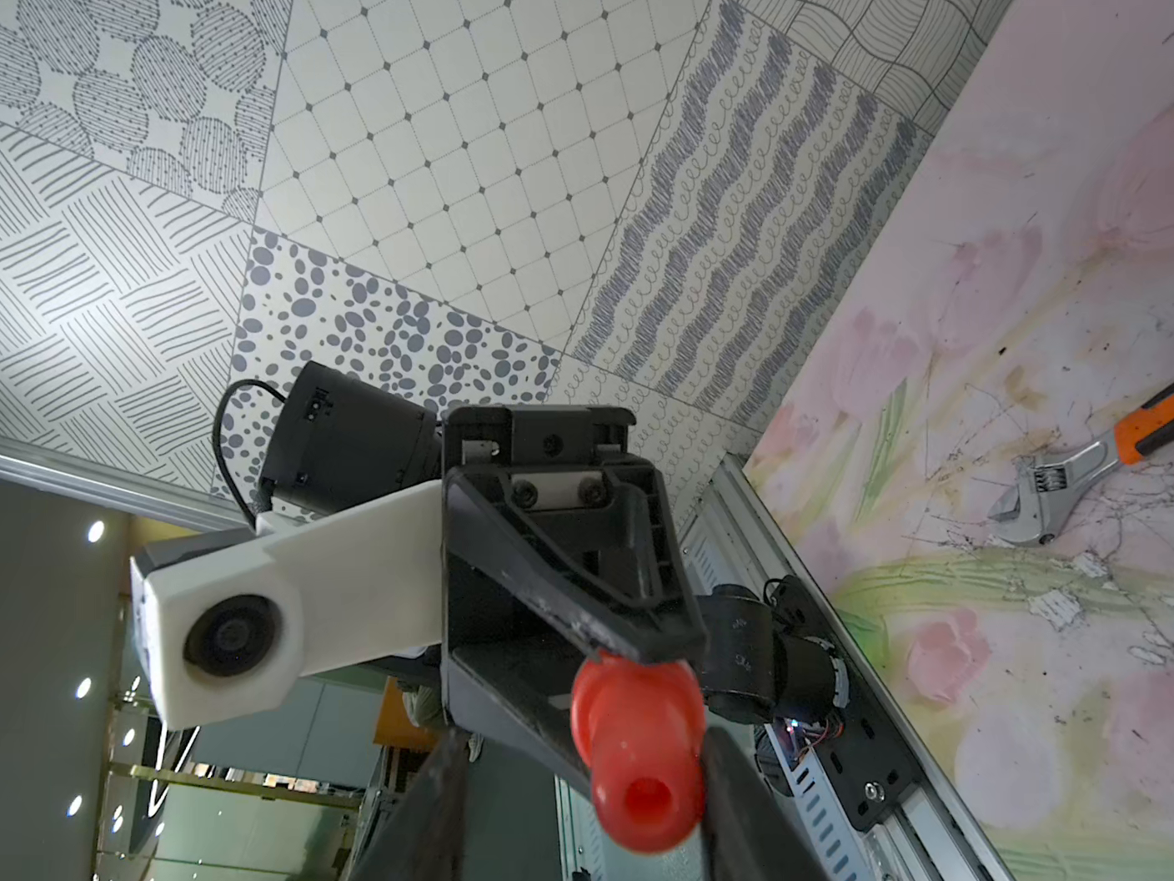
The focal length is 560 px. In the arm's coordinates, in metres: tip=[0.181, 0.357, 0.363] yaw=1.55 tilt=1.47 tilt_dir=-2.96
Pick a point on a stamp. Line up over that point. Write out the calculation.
Stamp: pixel (634, 758)
Where the gripper would land: (587, 763)
Offset right in the image ≈ 0.010 m
Offset up in the image ≈ -0.003 m
Image right, in the arm's axes = (cos(yaw), sin(yaw)) = (cos(1.55), sin(1.55)) = (0.021, 1.000)
Image up, in the arm's axes = (-sin(yaw), cos(yaw)) = (-1.000, 0.021)
Move = offset right * image right + offset up * image up = 0.010 * (0.021, 1.000) + (-0.003) * (-1.000, 0.021) = (0.003, 0.010) m
Goal = tip + move = (0.181, 0.357) + (0.003, 0.010) = (0.184, 0.367) m
Length of the move = sqrt(0.003^2 + 0.010^2) = 0.010 m
Lined up before the move (within 0.02 m)? 0.010 < 0.02, so yes
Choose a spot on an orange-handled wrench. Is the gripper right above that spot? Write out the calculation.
Orange-handled wrench: pixel (1168, 412)
Where the gripper would land: (587, 763)
Offset right in the image ≈ 0.071 m
Offset up in the image ≈ 0.210 m
Image right, in the arm's axes = (cos(yaw), sin(yaw)) = (cos(1.55), sin(1.55)) = (0.021, 1.000)
Image up, in the arm's axes = (-sin(yaw), cos(yaw)) = (-1.000, 0.021)
Move = offset right * image right + offset up * image up = 0.071 * (0.021, 1.000) + 0.210 * (-1.000, 0.021) = (-0.209, 0.075) m
Goal = tip + move = (0.181, 0.357) + (-0.209, 0.075) = (-0.028, 0.432) m
Length of the move = sqrt((-0.209)^2 + 0.075^2) = 0.222 m
Lined up (within 0.02 m)? 0.222 >= 0.02, so no
